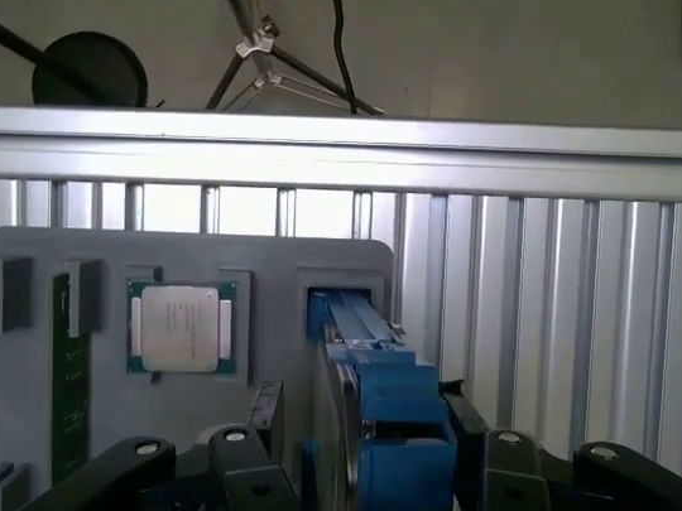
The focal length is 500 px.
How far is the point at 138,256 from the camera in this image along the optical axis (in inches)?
9.63

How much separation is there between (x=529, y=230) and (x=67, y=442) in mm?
255

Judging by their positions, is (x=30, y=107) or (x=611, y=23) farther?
(x=611, y=23)

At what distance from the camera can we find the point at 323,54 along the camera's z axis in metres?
1.04

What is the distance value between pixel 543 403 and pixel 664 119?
107.8 cm

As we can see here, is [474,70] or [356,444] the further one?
[474,70]

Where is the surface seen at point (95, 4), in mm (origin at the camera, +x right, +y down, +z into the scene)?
(-515, -528, 1006)

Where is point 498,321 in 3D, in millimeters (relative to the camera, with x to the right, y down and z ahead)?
(82, 34, 268)

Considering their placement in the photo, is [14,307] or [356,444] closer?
[356,444]

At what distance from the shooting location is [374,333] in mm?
166

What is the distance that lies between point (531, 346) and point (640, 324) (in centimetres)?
6.0

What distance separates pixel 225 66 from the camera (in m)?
1.02

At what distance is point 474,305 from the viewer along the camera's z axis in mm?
267

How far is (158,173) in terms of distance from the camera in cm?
25.1

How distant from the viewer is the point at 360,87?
3.461ft

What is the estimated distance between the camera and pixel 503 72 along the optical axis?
1074 mm

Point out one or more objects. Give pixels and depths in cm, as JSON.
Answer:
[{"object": "small square chip", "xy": [181, 328], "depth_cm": 23.7}, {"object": "disk", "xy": [380, 379], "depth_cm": 12.0}]

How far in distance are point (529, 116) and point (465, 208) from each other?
0.93 metres
